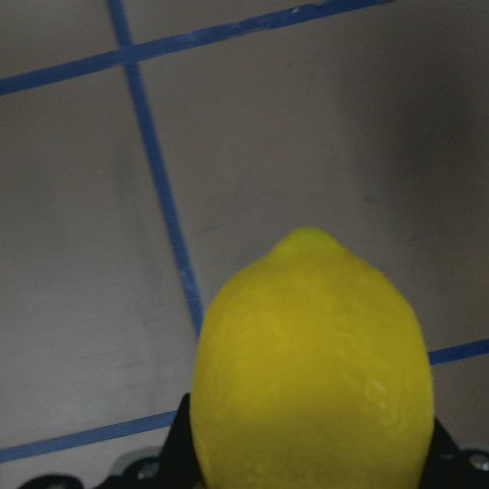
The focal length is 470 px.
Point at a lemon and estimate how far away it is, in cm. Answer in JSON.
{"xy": [313, 396], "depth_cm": 9.9}
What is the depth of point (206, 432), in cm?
10.7
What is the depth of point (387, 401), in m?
0.099
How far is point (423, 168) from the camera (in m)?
0.307
